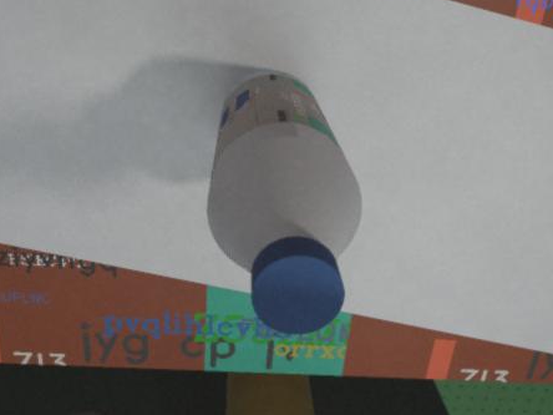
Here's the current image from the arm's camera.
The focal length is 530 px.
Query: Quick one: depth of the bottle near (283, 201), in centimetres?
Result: 19.4 cm
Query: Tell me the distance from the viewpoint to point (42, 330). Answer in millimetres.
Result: 426 mm
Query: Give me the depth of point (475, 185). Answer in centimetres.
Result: 39.2 cm
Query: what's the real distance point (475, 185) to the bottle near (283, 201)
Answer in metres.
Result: 0.244 m
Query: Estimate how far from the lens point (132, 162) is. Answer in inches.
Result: 14.6 in
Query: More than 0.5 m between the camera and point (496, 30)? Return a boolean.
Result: false
